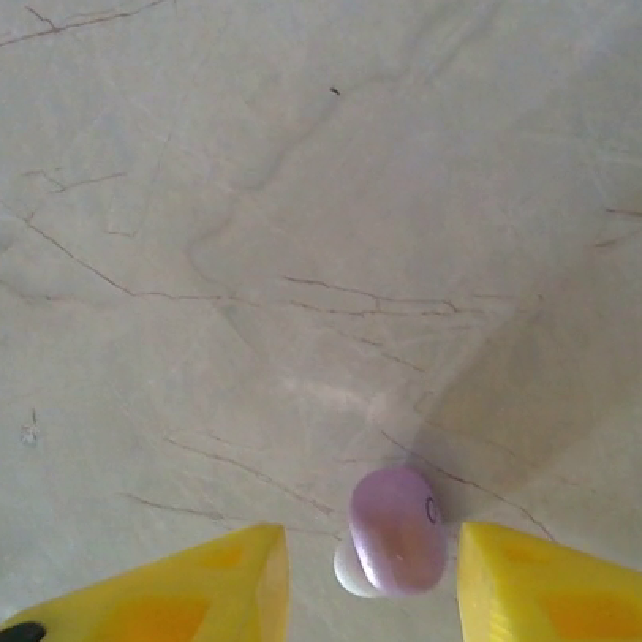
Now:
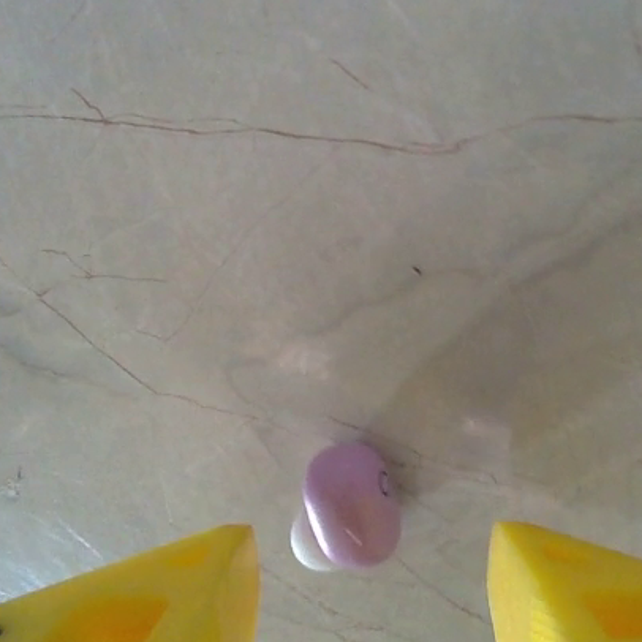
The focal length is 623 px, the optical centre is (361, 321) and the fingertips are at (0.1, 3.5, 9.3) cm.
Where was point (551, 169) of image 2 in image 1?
out of view
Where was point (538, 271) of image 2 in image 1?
[447, 54]
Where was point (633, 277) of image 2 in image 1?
[540, 30]
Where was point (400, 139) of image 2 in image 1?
out of view
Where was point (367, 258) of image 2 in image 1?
[288, 92]
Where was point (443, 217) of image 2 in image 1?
[347, 26]
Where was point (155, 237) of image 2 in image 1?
[110, 131]
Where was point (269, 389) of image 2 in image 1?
[227, 261]
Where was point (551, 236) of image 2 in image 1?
[451, 10]
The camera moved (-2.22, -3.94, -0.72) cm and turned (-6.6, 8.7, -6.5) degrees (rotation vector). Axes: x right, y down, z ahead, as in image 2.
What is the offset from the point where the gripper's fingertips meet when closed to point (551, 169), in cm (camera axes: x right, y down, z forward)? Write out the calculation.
Same point in image 1: out of view, so can't triangulate
Estimated depth ~ 8.6 cm
Right of the camera = (x - centre x) * depth / focal length = (551 - 361) * 8.6 / 623 = 2.6 cm
Down from the camera = (y - centre y) * depth / focal length = (169 - 321) * 8.6 / 623 = -2.1 cm
Offset = (right, down, depth) - fingertips = (2.6, -2.1, 8.6) - (0.1, 3.5, 9.3) = (2.5, -5.6, -0.7) cm
Between the fingers? no
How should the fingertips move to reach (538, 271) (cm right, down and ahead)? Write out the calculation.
Same point in image 1: (447, 54)
Lens distortion: small
With the camera's turn undone = (447, 54) rotated by (6.6, -8.7, 6.5) degrees = (389, -25)
Disparity in y = -25 - 271 = -296 px
Pixels from centre = -25 - 321 = -346 px
Depth = (focal length * move down - pixels from centre * move ahead) / disparity = (623 * (-3.94) - (-346) * (-0.72)) / (-296) = (-2454.62 - 249.12) / (-296) = -2703.74 / (-296) = 9.1 cm
Right of the camera = (x - centre x) * depth / focal length = (538 - 361) * 9.1 / 623 = 2.6 cm
Down from the camera = (y - centre y) * depth / focal length = (271 - 321) * 9.1 / 623 = -0.7 cm
Offset = (right, down, depth) - fingertips = (2.6, -0.7, 9.1) - (0.1, 3.5, 9.3) = (2.5, -4.2, -0.2) cm
Between the fingers? no
